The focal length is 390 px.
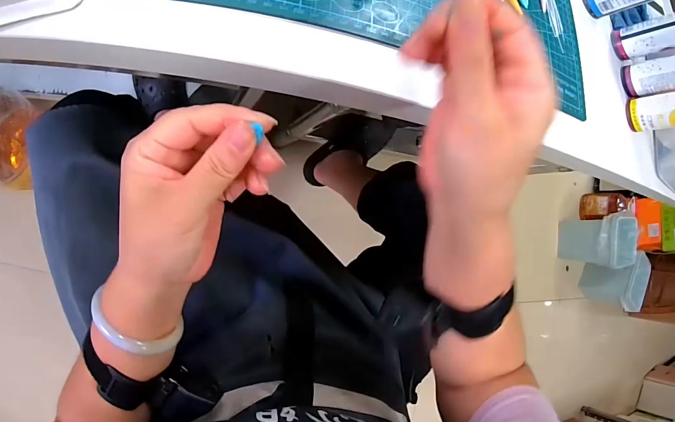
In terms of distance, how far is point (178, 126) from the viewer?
18.0 cm

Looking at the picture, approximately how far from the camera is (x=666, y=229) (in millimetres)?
1315

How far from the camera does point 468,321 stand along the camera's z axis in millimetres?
251

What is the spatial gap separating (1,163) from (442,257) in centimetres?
102.6

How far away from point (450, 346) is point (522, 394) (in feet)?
0.241

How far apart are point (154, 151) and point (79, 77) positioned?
0.731m

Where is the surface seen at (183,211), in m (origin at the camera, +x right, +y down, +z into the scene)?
(-0.073, 0.000, 0.174)

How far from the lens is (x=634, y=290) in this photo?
4.721ft

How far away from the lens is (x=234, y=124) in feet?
0.561

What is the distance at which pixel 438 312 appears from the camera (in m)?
0.254

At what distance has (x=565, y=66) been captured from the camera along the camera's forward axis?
32.4 cm

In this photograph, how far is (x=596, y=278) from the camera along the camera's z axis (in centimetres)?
169.4

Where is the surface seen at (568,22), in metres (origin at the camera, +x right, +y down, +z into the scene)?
(0.257, -0.209, 0.335)

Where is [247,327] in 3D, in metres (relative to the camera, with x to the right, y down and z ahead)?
(-0.092, 0.118, 0.374)

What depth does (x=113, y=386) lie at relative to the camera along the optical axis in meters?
0.218
